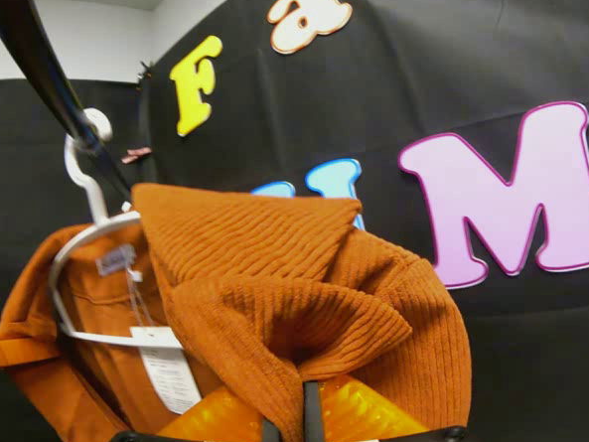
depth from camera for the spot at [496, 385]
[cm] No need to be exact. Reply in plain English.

Estimated at 44 centimetres.

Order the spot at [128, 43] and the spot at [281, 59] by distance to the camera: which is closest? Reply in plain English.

The closer one is the spot at [281, 59].

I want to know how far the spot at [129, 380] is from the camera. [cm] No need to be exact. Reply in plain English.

Somewhere near 22 centimetres.

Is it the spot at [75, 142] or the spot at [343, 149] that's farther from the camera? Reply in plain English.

The spot at [343, 149] is the more distant one.

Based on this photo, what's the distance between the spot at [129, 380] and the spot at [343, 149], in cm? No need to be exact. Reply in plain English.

My estimate is 54 centimetres.

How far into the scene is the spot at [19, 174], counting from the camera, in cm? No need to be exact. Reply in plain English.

The depth is 72 centimetres.

